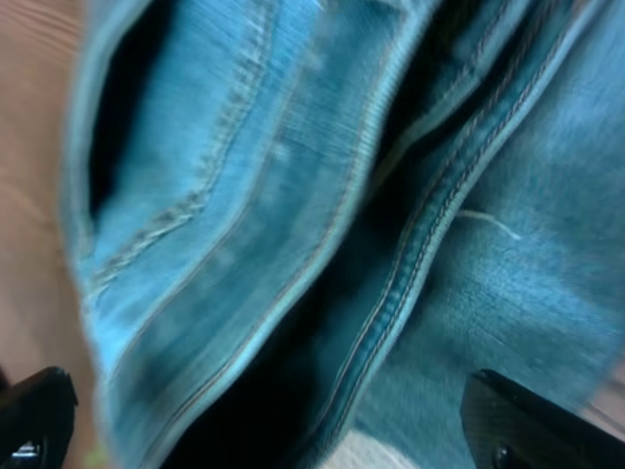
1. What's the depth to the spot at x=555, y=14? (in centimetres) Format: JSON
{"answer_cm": 13.0}
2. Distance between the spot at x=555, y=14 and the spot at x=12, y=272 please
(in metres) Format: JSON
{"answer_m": 0.466}
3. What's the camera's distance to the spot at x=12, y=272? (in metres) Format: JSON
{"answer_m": 0.402}
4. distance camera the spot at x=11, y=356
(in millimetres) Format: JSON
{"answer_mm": 412}
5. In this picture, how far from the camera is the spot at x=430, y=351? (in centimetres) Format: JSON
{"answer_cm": 16.2}
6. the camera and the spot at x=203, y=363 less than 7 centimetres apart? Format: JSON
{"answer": false}
